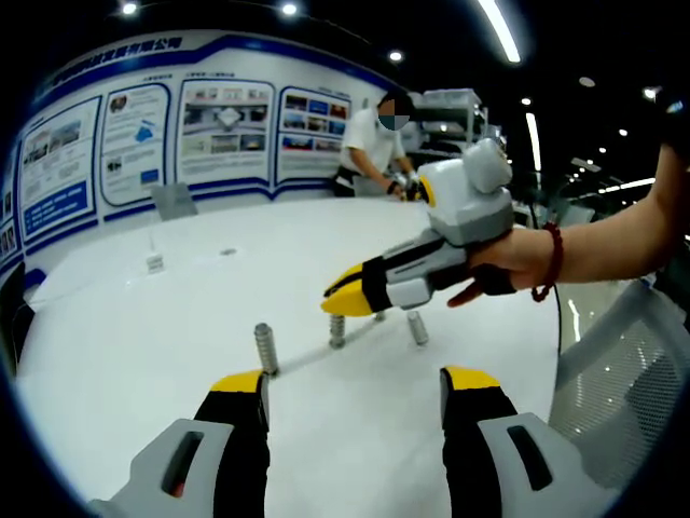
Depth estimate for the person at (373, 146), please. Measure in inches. Maybe 55.8 in.
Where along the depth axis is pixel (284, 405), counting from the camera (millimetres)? That's 162 mm.
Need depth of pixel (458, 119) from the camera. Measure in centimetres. About 207.1 cm.
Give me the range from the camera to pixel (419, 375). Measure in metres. I'd say 0.201 m.
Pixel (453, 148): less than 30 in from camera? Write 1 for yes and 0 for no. 0
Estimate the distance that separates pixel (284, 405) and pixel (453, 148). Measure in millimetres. 2591 mm
